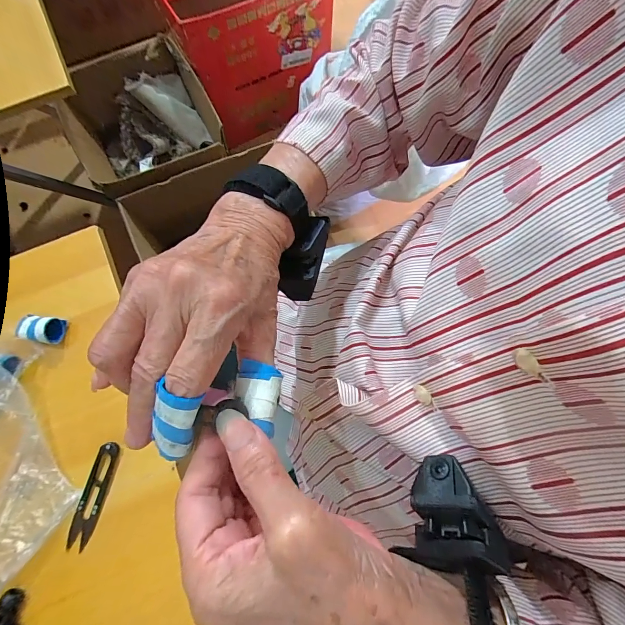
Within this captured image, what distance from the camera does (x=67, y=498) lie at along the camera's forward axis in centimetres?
35.0

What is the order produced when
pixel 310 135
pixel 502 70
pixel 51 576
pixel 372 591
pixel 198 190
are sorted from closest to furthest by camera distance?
pixel 372 591 < pixel 502 70 < pixel 310 135 < pixel 51 576 < pixel 198 190

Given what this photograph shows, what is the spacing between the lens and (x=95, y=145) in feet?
2.658

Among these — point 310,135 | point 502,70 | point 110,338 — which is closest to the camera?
point 110,338

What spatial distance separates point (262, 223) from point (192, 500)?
0.510ft

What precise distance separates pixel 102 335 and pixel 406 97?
9.43 inches

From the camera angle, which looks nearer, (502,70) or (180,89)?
(502,70)

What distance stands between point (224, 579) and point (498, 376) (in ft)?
0.507

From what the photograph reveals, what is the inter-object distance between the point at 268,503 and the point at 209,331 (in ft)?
0.249

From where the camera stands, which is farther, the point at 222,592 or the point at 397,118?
the point at 397,118

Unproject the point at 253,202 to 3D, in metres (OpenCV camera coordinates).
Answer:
(-0.038, -0.071, 0.222)

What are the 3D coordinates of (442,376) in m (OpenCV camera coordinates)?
(0.077, 0.038, 0.204)

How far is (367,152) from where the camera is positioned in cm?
27.5

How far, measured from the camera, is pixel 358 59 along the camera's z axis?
26.5 centimetres

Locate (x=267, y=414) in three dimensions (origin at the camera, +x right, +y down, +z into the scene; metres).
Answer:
(-0.023, 0.052, 0.177)

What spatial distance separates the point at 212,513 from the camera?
0.514 feet

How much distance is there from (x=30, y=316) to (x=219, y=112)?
0.742 meters

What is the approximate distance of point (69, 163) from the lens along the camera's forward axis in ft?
3.401

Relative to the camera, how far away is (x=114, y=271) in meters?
0.411

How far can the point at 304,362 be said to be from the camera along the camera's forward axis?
32.4cm

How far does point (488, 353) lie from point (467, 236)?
0.063 m

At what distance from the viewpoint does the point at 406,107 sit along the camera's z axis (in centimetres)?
24.2

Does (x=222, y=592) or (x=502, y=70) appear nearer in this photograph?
(x=222, y=592)
